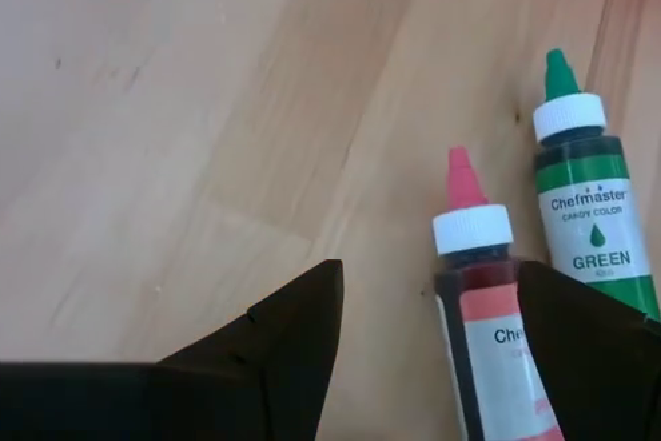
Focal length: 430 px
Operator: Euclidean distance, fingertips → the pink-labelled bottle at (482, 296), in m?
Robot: Approximately 0.044 m.
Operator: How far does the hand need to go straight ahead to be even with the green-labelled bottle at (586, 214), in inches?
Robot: Around 2.3 in forward.
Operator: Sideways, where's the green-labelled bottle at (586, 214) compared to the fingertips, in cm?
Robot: 6.6 cm right, approximately.
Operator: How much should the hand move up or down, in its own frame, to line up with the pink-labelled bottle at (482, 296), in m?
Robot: Shift 0.024 m down.
